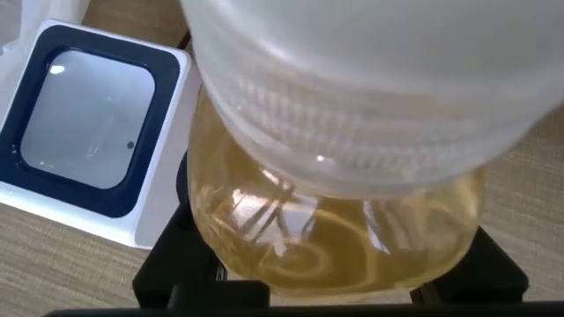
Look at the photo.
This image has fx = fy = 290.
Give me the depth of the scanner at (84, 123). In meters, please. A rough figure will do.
About 0.15 m
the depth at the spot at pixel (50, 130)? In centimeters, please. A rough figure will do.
About 15 cm
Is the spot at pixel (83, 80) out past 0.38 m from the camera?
Nope
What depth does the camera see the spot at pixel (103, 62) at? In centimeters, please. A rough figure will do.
About 15 cm
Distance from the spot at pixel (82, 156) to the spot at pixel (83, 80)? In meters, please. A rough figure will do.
About 0.04 m
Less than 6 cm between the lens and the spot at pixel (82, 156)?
Nope
